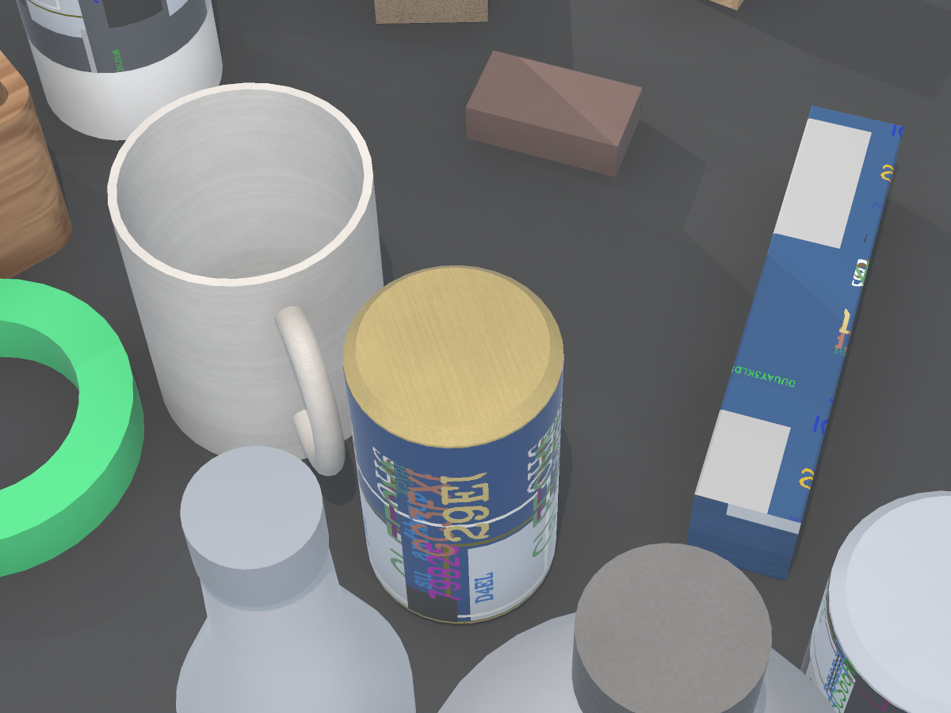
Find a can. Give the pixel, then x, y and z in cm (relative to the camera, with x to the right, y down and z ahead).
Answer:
(456, 439), at (-0.5, 2.4, 52.2)

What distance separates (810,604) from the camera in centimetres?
62.2

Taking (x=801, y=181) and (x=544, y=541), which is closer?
(x=544, y=541)

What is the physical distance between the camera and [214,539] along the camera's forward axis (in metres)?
0.377

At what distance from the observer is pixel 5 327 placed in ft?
2.200

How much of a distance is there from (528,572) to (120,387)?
0.536 feet

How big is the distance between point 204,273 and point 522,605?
17.8 centimetres

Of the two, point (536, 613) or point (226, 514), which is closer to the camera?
point (226, 514)

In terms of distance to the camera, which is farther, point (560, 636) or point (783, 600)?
point (783, 600)

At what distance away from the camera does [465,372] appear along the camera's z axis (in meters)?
0.532

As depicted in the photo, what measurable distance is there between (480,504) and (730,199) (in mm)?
228

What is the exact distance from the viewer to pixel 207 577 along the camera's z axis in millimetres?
384

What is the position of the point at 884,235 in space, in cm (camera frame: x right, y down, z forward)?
(16.1, -4.8, 71.4)

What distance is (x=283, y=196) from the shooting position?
0.664 metres

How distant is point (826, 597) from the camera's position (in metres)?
0.512

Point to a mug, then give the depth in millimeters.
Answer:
(245, 219), 673 millimeters

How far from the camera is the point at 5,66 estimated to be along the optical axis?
2.182ft

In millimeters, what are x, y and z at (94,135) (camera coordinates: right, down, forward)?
(-157, -92, 748)

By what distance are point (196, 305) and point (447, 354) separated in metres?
0.094
